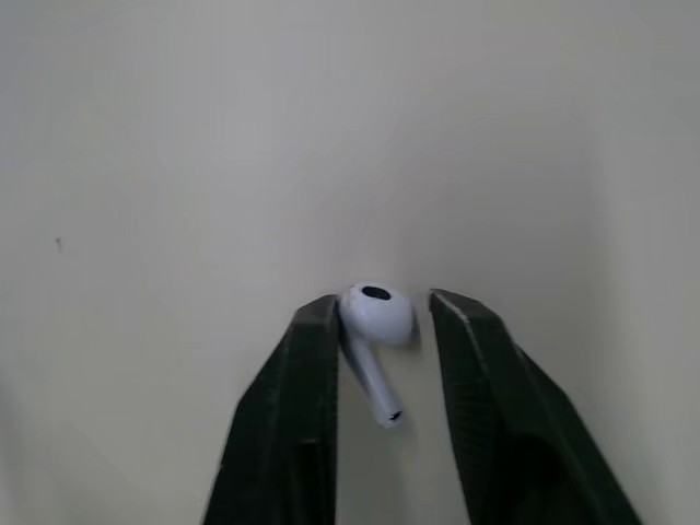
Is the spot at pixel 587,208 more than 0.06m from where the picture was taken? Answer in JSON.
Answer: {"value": true}
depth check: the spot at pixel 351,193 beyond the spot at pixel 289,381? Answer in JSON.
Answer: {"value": true}
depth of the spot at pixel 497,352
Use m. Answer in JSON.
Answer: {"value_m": 0.069}
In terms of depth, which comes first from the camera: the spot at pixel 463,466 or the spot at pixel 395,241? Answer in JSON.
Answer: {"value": "spot at pixel 463,466"}
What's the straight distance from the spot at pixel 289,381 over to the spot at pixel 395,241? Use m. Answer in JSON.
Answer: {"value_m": 0.049}
